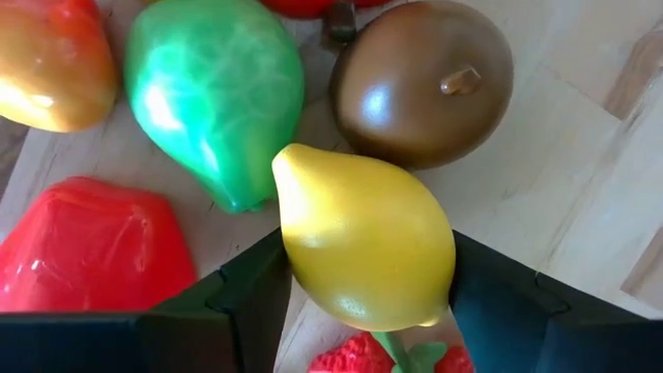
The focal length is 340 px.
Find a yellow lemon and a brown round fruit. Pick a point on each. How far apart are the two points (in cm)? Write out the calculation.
Yellow lemon: pixel (363, 244), depth ≈ 7.6 cm
Brown round fruit: pixel (425, 83), depth ≈ 8.2 cm
Gap across the image ≈ 4.1 cm
Depth gap = 8.2 − 7.6 = 0.6 cm
Total distance = √(gap across the image² + depth gap²) = √(4.1² + 0.6²) = 4.1 cm
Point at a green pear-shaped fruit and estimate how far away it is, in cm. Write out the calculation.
Position in the image: (219, 94)
Opposite edges: (131, 106), (303, 106)
Size in pixels = 303 − 131 = 172 px
Physical size ≈ 4.4 cm
Depth = focal length × physical size / size in pixels = 340 × 4.4 / 172 = 8.7 cm
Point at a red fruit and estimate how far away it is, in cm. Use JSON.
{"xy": [88, 250], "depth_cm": 8.6}
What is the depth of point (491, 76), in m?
0.08
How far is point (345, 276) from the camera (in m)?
0.08
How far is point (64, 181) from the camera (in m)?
0.09
